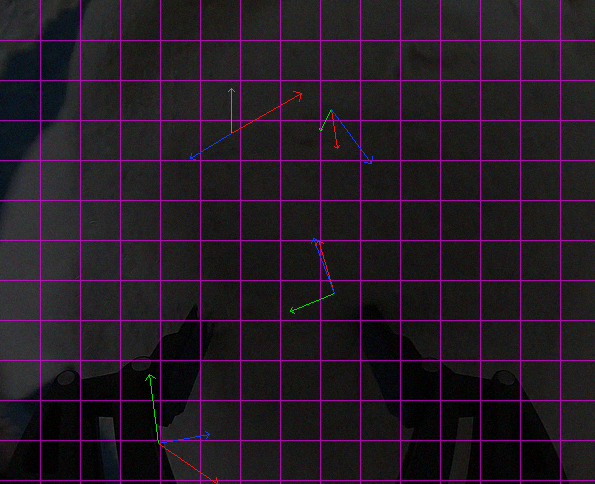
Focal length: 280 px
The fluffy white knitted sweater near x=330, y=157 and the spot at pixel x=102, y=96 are 5.5 inches apart.
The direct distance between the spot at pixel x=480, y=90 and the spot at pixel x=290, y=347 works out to 5.6 inches.
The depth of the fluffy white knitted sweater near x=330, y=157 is 4.1 inches.
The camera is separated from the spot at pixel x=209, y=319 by 4.3 inches.
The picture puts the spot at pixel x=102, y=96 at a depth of 4.5 inches.
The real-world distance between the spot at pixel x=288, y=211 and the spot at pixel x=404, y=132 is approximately 2.3 inches.
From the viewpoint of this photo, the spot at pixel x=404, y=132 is 3.9 inches away.
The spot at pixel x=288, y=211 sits 4.2 inches from the camera.
